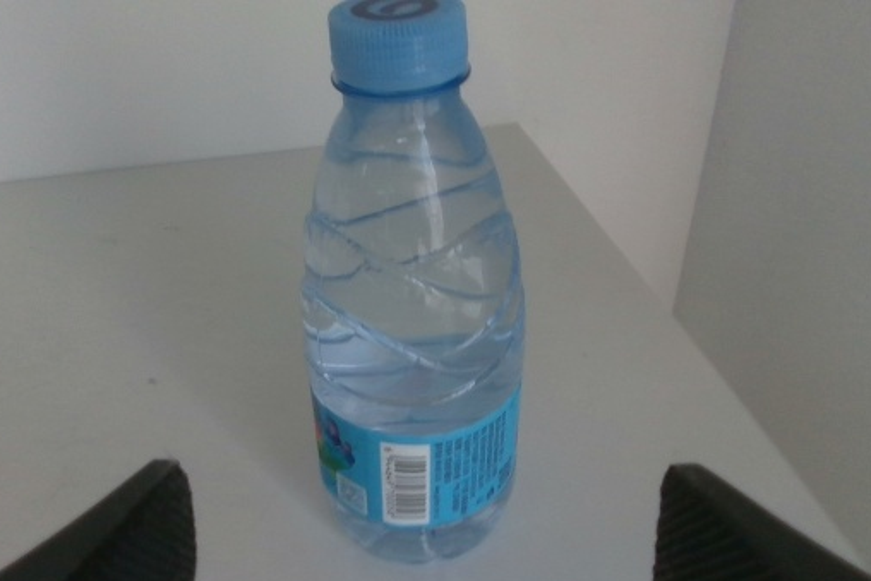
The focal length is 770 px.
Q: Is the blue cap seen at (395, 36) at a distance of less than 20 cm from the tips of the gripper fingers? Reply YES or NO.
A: YES
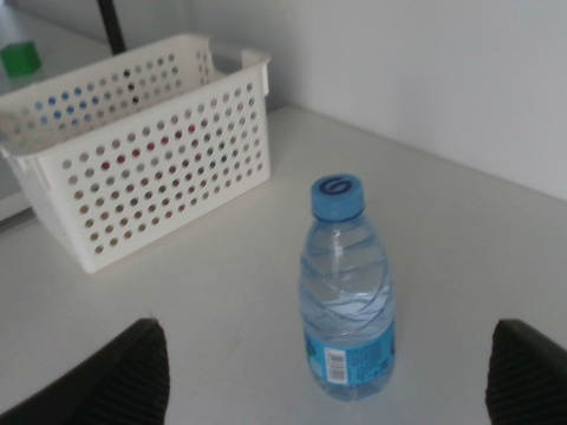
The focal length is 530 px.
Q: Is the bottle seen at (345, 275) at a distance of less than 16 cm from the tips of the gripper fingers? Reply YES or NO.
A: NO
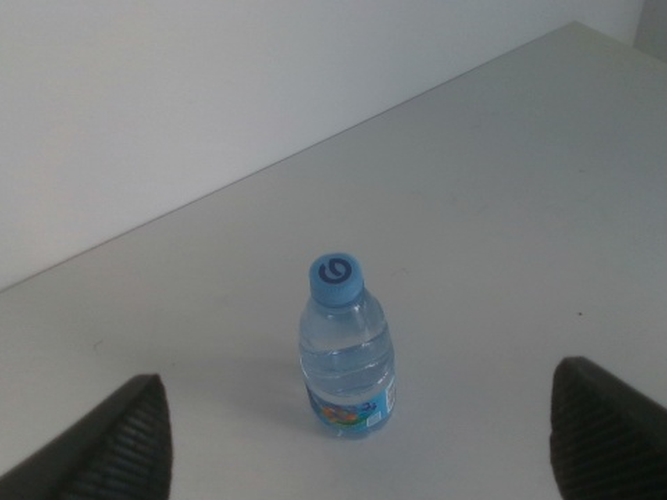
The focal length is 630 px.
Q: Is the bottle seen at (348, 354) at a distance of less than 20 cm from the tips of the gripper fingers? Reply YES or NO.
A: NO
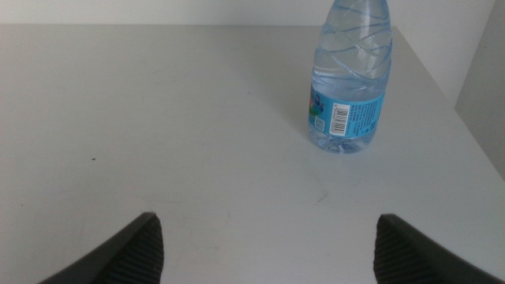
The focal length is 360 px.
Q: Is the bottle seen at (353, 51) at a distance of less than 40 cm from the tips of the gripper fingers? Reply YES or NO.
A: YES
